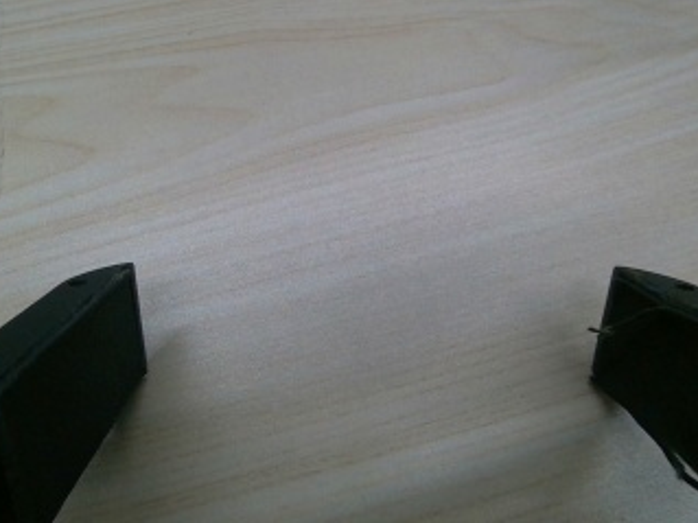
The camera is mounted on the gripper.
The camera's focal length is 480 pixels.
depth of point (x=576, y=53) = 14.4 centimetres.
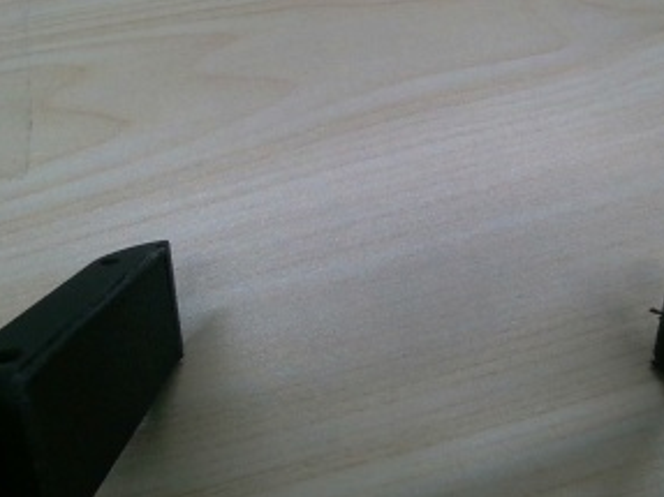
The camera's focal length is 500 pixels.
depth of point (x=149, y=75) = 13.6 centimetres.
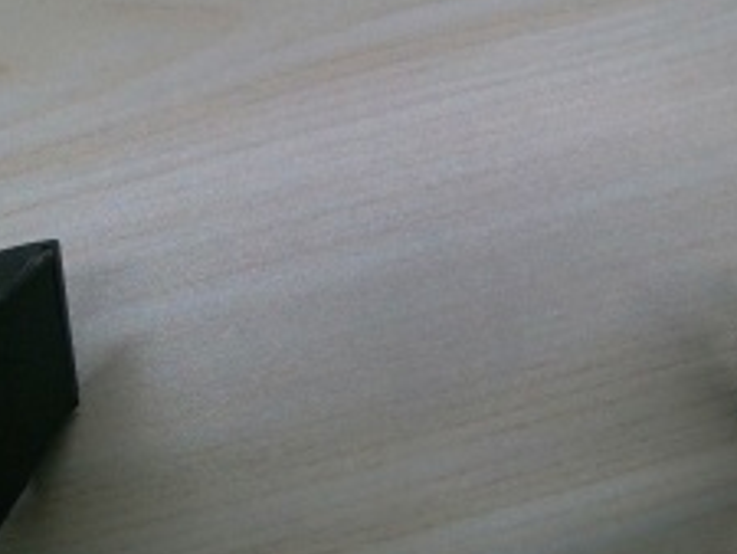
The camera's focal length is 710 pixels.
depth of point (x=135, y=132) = 11.7 centimetres.
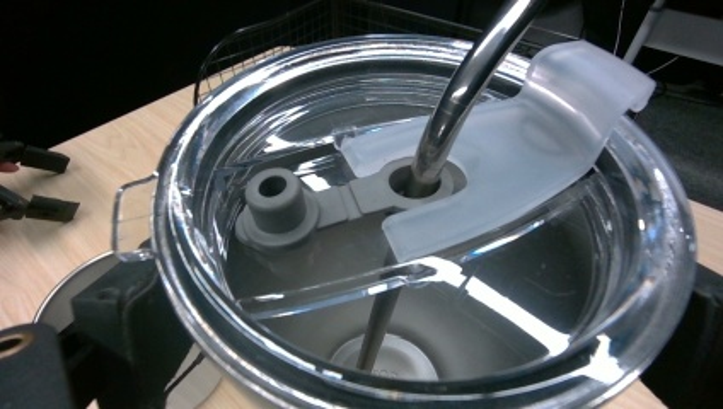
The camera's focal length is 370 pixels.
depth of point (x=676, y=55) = 160.0 centimetres.
